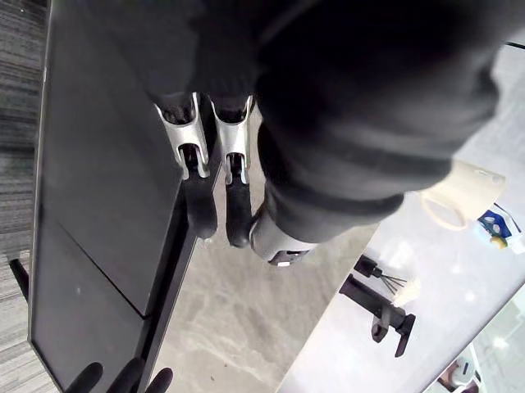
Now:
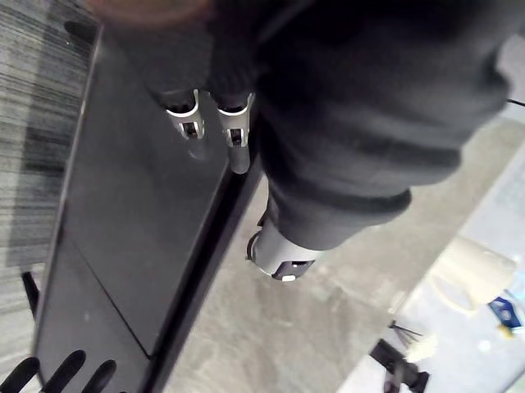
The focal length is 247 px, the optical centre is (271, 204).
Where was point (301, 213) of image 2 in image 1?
on the gripper
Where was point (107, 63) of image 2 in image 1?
[63, 20]
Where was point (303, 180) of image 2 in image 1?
on the gripper
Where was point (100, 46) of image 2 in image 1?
[55, 5]
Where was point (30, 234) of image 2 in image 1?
[12, 221]
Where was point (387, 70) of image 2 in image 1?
on the gripper
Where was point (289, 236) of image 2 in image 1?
on the gripper
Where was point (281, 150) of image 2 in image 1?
on the gripper
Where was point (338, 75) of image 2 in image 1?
on the gripper
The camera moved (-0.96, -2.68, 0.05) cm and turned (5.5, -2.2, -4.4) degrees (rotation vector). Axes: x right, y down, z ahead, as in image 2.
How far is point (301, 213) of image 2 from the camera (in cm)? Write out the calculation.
Same point in image 1: it moves with the camera, so can't triangulate
Depth by eye ≈ 7.6 cm
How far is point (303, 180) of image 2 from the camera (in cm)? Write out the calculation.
Same point in image 1: it moves with the camera, so can't triangulate
Depth by eye ≈ 6.6 cm
